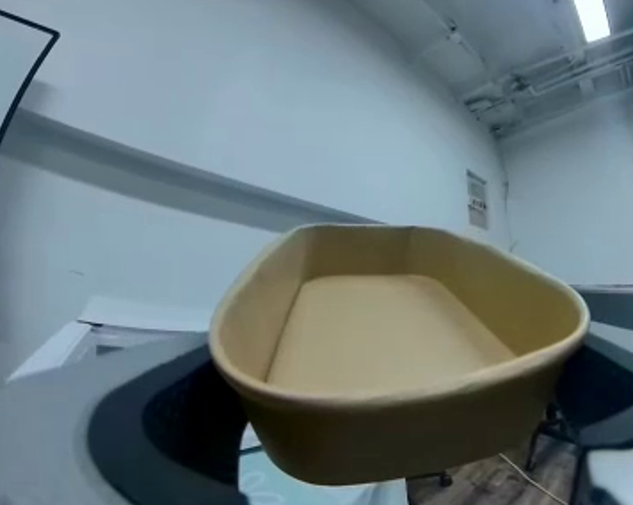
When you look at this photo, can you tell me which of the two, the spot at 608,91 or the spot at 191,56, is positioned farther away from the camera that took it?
spot at 608,91

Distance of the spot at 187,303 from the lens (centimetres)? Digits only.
119.8

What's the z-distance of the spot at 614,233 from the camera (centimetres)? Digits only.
151.2

